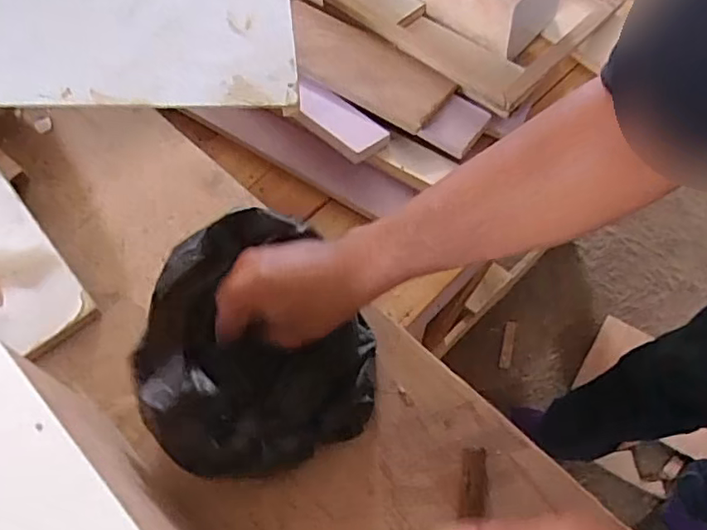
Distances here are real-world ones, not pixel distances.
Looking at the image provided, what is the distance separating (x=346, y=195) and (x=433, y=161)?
0.115 m

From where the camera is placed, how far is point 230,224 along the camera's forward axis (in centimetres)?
46.3

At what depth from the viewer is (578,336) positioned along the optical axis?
1.215 meters

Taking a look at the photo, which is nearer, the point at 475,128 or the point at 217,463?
the point at 217,463

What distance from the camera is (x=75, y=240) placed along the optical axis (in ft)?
1.847

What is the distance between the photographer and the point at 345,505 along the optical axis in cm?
46.1

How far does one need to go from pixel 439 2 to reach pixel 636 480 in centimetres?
91.6

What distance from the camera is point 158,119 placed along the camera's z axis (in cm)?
61.9

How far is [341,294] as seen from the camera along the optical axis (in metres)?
0.430

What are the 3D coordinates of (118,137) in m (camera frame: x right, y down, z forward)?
(-0.245, -0.134, 0.616)

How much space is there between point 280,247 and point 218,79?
267 millimetres

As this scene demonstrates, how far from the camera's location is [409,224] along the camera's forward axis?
16.41 inches

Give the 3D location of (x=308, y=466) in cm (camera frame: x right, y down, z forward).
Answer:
(-3.6, 16.1, 47.0)

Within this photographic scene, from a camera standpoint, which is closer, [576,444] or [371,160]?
[371,160]

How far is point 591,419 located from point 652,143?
1.861ft

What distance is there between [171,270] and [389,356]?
0.644 ft

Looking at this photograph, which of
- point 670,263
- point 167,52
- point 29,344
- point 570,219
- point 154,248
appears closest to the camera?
point 570,219

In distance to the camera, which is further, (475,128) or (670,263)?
(670,263)

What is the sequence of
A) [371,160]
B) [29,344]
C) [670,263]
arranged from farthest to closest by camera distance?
1. [670,263]
2. [371,160]
3. [29,344]

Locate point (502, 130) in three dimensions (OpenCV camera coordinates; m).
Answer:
(0.193, -0.175, 0.765)

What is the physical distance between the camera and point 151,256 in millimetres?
555

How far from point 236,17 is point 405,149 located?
24.8 cm

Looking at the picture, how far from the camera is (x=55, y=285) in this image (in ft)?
1.710
